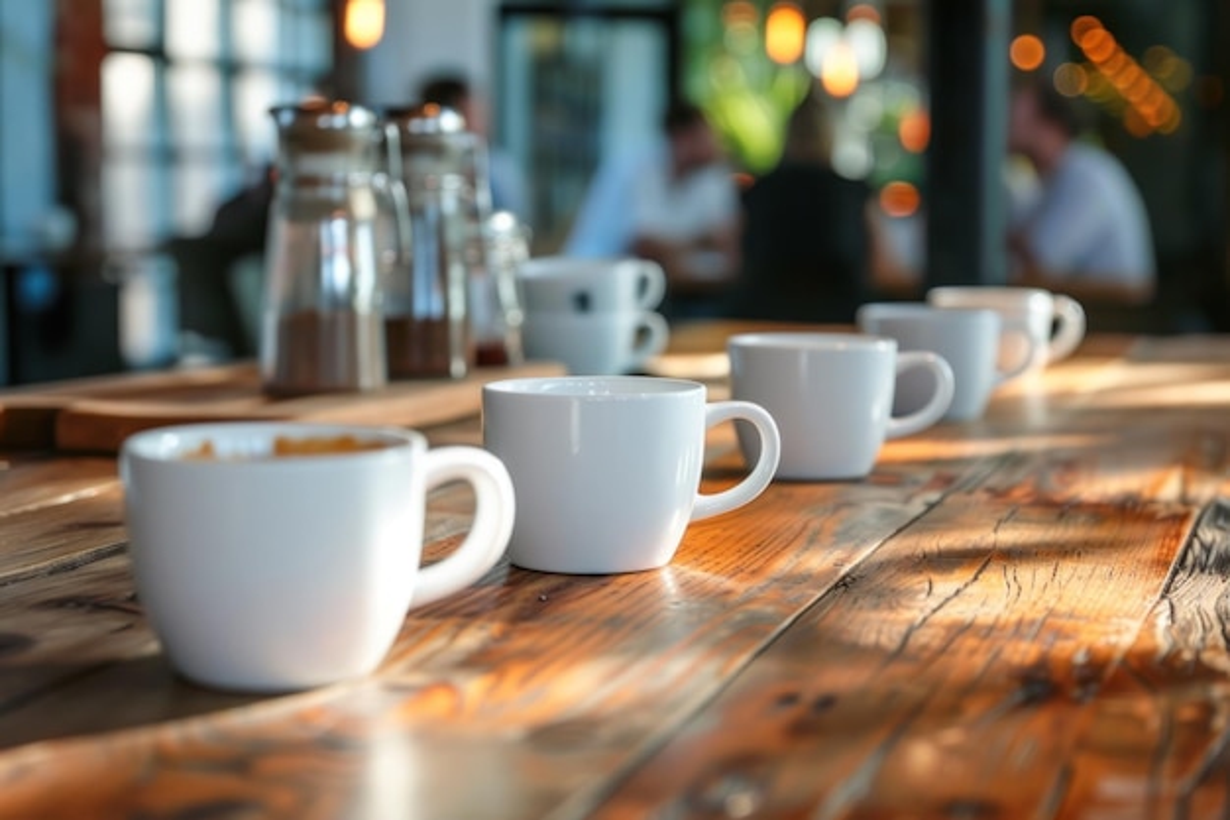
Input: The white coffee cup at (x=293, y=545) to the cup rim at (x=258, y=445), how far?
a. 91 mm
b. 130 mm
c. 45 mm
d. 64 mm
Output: d. 64 mm
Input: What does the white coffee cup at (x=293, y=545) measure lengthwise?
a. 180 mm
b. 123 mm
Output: b. 123 mm
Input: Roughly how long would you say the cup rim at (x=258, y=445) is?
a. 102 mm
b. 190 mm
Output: a. 102 mm
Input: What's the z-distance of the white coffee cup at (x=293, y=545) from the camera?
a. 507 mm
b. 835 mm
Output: b. 835 mm
